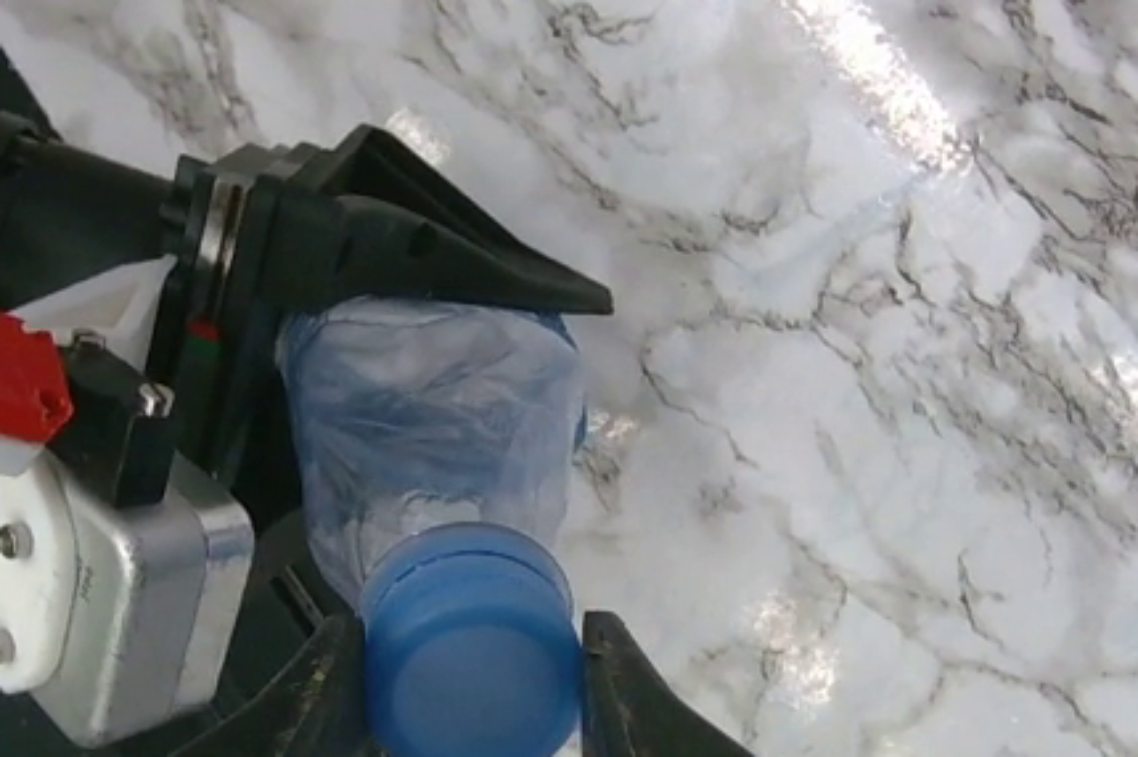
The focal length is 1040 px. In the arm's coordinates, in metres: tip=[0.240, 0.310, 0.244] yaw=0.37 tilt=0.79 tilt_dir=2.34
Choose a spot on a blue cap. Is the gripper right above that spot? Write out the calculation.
Blue cap: at (475, 657)
Spot straight below the gripper: (478, 635)
Error right in the image: about 0.005 m
Error up in the image: about 0.001 m
Image right, in the arm's axes = (cos(yaw), sin(yaw)) = (cos(0.37), sin(0.37)) = (0.932, 0.362)
Image up, in the arm's axes = (-sin(yaw), cos(yaw)) = (-0.362, 0.932)
Move = error right * image right + error up * image up = 0.005 * (0.932, 0.362) + 0.001 * (-0.362, 0.932) = (0.004, 0.003) m
New position = tip + move = (0.240, 0.310) + (0.004, 0.003) = (0.244, 0.313) m
Distance to move = sqrt(0.004^2 + 0.003^2) = 0.005 m
Lined up (within 0.02 m)? 0.005 < 0.02, so yes
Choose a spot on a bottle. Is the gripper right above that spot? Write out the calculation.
Bottle: at (435, 411)
Spot straight below the gripper: (478, 635)
Error right in the image: about -0.033 m
Error up in the image: about 0.028 m
Image right, in the arm's axes = (cos(yaw), sin(yaw)) = (cos(0.37), sin(0.37)) = (0.932, 0.362)
Image up, in the arm's axes = (-sin(yaw), cos(yaw)) = (-0.362, 0.932)
Move = error right * image right + error up * image up = -0.033 * (0.932, 0.362) + 0.028 * (-0.362, 0.932) = (-0.041, 0.014) m
New position = tip + move = (0.240, 0.310) + (-0.041, 0.014) = (0.199, 0.324) m
Distance to move = sqrt((-0.041)^2 + 0.014^2) = 0.043 m
Lined up (within 0.02 m)? 0.043 >= 0.02, so no
